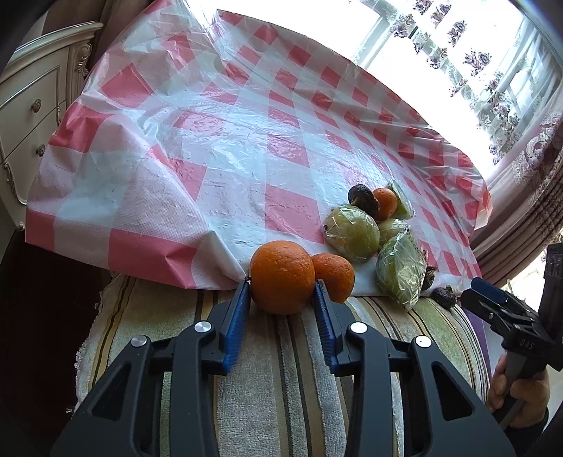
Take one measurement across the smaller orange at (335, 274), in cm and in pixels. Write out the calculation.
True size ≈ 3.3 cm
Edges: (319, 253), (350, 294)
Apparent size = √((350 − 319)² + (294 − 253)²) = 51 px
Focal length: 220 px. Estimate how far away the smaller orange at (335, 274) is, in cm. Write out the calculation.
Depth = focal length × true size ÷ apparent size = 220 × 3.3 ÷ 51 = 14.2 cm
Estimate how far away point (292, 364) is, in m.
0.105
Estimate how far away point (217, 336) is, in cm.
7.5
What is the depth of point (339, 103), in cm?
51.4
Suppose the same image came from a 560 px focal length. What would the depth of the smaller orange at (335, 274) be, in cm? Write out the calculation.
Depth = focal length × true size ÷ apparent size = 560 × 3.3 ÷ 51 = 36.2 cm
